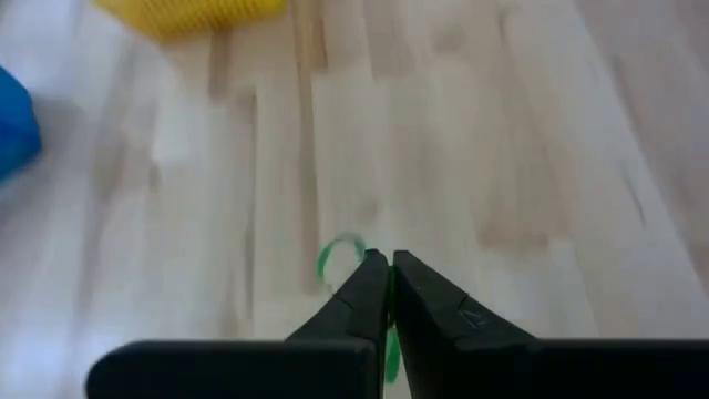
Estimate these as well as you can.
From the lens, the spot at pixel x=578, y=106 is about 19.9 cm away.
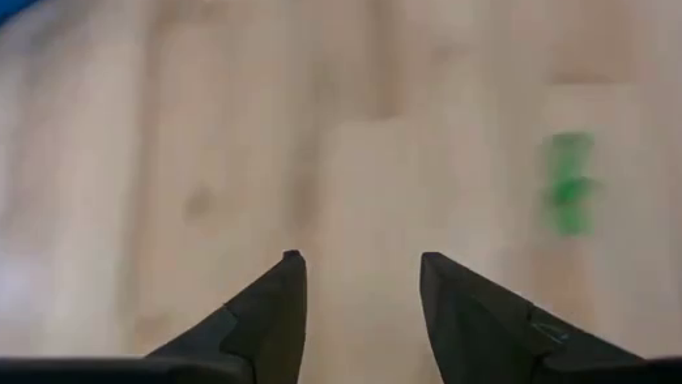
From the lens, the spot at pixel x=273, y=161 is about 25.8 cm away.
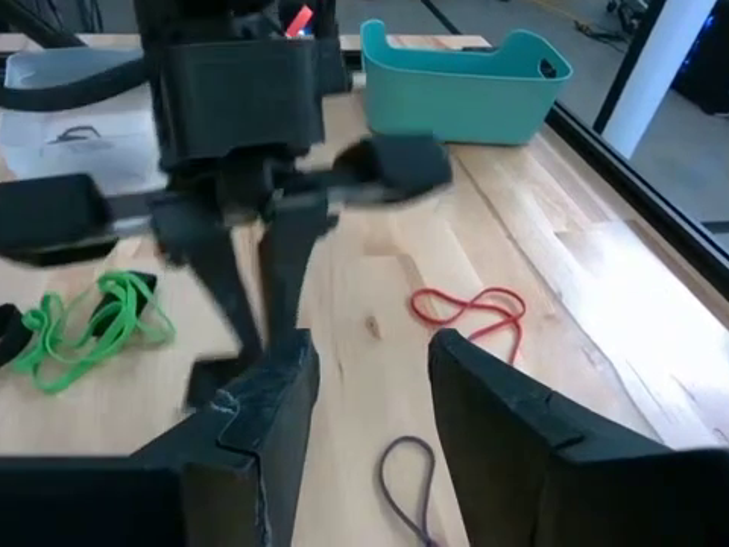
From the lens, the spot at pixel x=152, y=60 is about 19.3 cm away.
